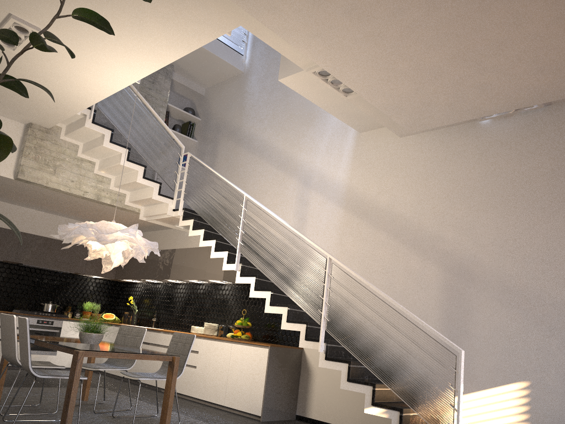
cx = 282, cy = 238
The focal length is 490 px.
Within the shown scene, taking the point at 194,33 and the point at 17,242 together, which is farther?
the point at 17,242

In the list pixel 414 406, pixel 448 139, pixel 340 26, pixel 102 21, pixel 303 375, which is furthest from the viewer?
pixel 303 375

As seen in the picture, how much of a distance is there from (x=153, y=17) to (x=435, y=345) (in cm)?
369

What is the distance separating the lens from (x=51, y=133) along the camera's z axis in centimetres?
708

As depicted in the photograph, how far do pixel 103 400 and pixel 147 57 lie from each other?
13.1 ft

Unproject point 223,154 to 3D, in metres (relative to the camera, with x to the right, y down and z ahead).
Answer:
(-1.03, -1.46, 8.52)

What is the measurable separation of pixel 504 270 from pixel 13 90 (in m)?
4.38

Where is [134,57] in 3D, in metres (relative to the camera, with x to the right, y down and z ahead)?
(-1.47, -1.81, 4.86)

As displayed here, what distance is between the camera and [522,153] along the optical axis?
4.94 m

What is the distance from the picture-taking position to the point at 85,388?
5742 mm

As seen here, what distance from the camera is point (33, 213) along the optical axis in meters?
8.80

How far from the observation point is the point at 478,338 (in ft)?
15.9

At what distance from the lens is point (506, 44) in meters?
3.82

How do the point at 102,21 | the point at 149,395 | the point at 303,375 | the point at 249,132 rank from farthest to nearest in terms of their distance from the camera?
the point at 249,132 > the point at 149,395 > the point at 303,375 > the point at 102,21

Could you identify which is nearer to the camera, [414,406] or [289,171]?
[414,406]

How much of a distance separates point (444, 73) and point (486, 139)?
1.26m

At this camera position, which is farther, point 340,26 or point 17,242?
point 17,242

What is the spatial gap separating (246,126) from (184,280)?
2.78m

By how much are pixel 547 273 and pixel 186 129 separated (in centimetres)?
682

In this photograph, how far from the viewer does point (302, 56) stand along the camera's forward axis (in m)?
4.51

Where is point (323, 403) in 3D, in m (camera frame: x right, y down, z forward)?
(0.49, 2.00, 5.94)

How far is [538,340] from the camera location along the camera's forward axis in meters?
4.47

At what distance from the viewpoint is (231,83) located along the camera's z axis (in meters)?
8.82
